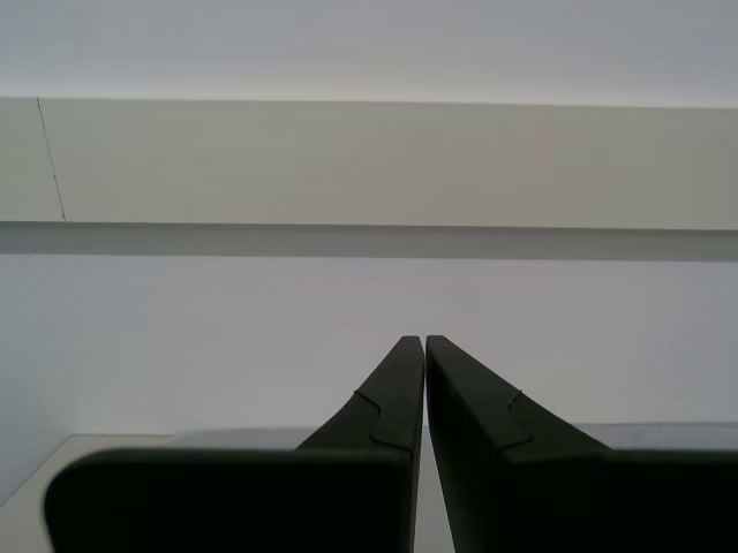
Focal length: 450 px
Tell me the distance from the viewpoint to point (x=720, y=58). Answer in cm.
Around 44.2 centimetres.
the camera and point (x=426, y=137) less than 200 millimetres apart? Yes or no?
no
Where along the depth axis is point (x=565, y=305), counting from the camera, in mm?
I'd estimate 545 millimetres.
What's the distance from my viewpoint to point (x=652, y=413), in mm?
Around 612 millimetres.
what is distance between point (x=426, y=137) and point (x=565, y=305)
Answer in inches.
It comes to 10.8 inches.
